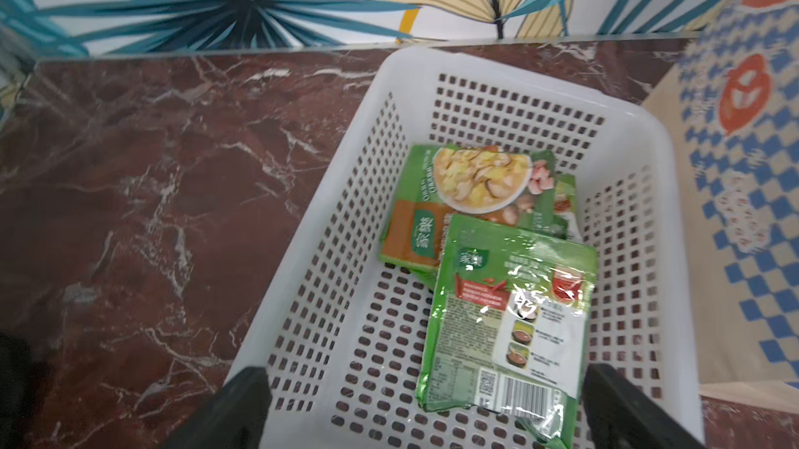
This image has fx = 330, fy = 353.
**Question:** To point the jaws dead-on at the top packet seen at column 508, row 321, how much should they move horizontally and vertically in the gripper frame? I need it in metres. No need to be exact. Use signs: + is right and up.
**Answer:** +0.07, -0.13

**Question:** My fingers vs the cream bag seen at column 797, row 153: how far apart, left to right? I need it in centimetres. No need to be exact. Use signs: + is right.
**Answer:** +22

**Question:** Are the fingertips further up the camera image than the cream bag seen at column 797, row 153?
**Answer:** no

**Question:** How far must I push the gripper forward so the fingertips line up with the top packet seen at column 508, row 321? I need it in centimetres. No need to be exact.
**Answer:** 14

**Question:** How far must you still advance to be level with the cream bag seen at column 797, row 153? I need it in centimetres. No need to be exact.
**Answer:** 12

